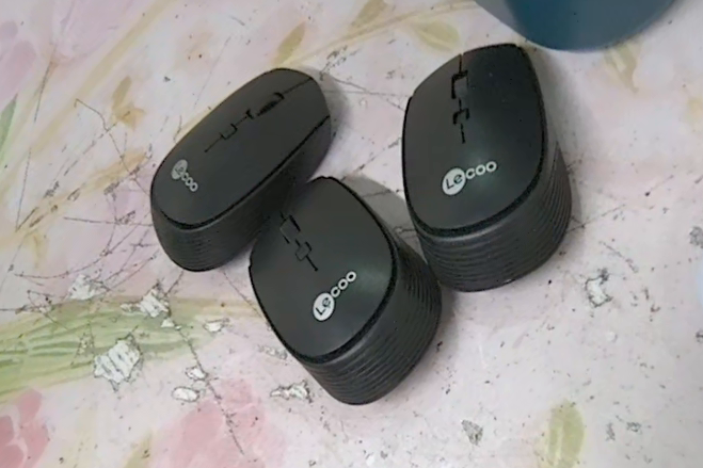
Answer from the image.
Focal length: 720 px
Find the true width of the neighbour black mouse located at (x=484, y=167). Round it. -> approximately 2 inches
